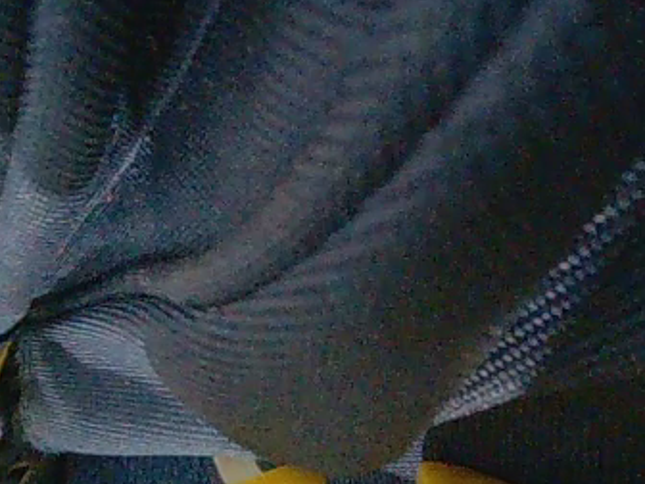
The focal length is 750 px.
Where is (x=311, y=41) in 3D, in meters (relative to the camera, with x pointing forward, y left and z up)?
(0.057, 0.001, 0.015)

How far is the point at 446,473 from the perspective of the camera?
85 mm

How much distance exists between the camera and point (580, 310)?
6.0 centimetres

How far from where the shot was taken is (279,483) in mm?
84

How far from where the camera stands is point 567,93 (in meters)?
0.05

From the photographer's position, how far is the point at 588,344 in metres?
0.06

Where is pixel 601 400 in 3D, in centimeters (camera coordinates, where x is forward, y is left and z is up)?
(6.9, -2.6, -1.5)

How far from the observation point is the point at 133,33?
66mm

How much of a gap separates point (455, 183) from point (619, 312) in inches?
0.69

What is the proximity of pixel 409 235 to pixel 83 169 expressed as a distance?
3.9 cm

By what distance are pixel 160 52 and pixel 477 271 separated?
0.03m

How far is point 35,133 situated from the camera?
0.250ft

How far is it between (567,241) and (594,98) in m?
0.01

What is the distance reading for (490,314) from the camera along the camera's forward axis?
61 mm

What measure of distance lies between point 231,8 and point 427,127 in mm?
20

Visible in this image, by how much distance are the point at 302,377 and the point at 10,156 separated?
40 millimetres

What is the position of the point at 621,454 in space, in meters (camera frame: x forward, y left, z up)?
(0.070, -0.029, -0.020)

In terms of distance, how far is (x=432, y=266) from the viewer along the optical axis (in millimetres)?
59
